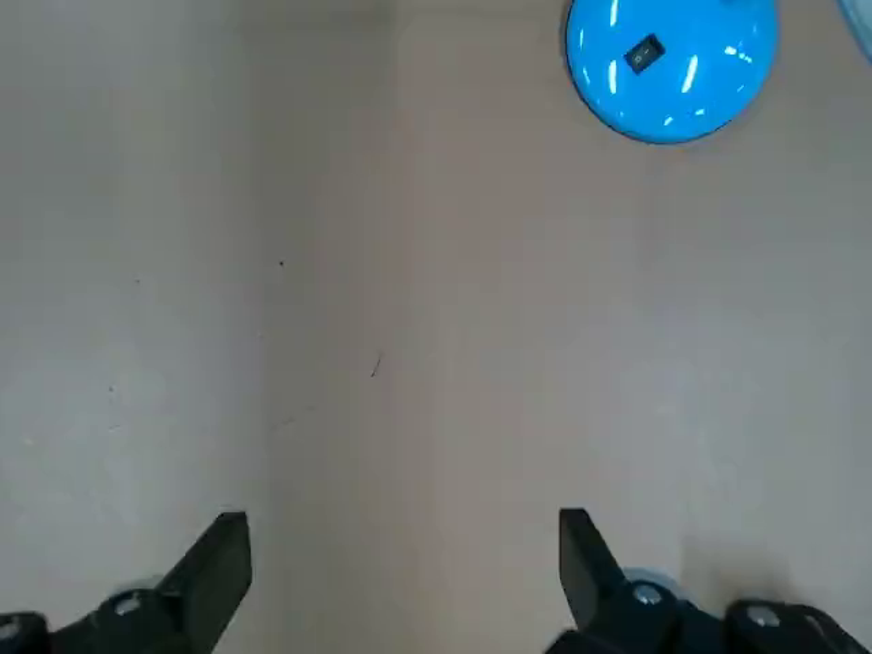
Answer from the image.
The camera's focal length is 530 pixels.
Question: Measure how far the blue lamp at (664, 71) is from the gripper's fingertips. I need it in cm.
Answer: 32.3

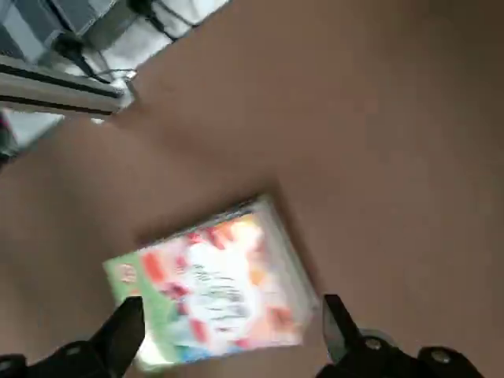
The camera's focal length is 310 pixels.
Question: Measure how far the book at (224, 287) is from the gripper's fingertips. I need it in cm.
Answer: 25.8

